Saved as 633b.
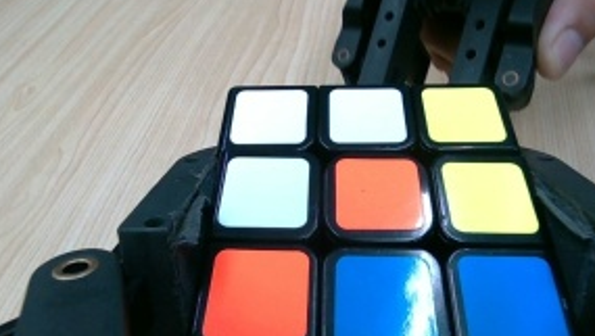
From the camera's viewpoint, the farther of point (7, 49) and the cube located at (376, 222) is point (7, 49).
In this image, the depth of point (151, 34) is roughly 397mm.
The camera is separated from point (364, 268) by 74mm.
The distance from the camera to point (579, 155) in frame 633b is 242mm.
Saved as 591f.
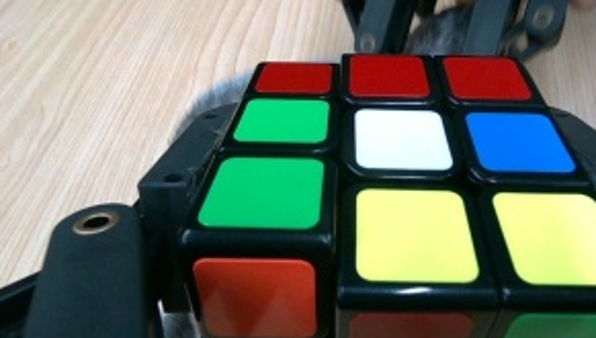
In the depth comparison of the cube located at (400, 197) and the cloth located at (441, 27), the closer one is the cube.
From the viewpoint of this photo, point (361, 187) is 74mm away.
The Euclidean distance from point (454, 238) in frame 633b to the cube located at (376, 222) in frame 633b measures 13mm.
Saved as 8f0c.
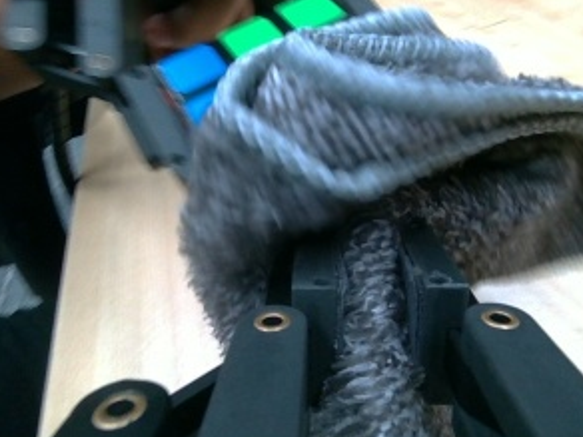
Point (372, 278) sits 79mm from the camera.
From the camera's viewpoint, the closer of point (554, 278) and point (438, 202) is point (438, 202).
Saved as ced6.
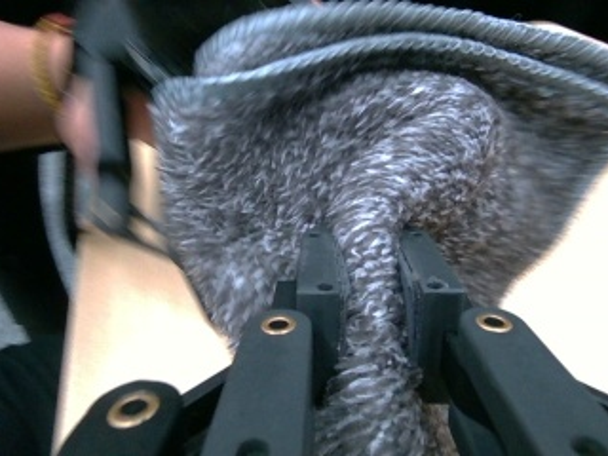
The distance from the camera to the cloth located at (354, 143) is 95mm.
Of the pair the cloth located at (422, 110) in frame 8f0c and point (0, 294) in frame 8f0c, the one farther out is point (0, 294) in frame 8f0c.
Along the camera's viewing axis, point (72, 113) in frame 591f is 289mm out.
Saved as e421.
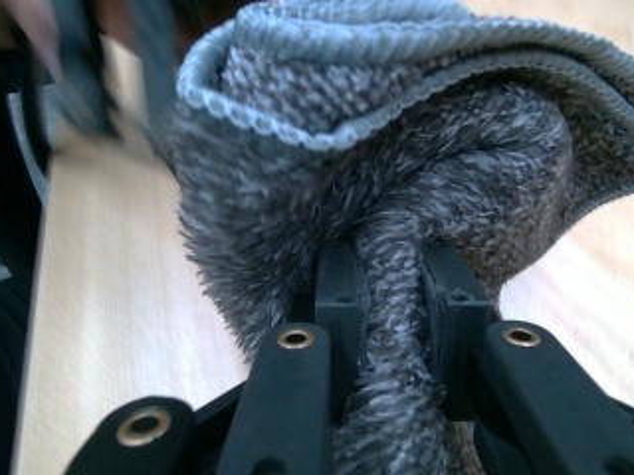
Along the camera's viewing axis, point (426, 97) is 76mm out.
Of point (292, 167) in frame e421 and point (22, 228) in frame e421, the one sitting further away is point (22, 228) in frame e421.
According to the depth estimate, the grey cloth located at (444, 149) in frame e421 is 88mm from the camera.
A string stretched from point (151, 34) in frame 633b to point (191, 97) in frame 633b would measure 102mm.
